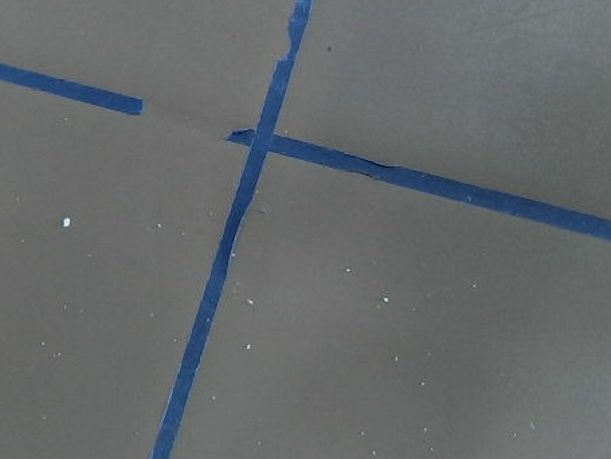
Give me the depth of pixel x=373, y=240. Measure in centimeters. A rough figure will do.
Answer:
32
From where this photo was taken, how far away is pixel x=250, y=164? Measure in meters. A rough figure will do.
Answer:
0.34
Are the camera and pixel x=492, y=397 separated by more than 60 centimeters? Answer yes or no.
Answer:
no
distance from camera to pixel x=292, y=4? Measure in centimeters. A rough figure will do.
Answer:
35
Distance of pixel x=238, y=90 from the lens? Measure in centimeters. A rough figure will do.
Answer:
34
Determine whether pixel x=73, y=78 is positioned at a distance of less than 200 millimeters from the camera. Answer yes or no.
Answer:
no
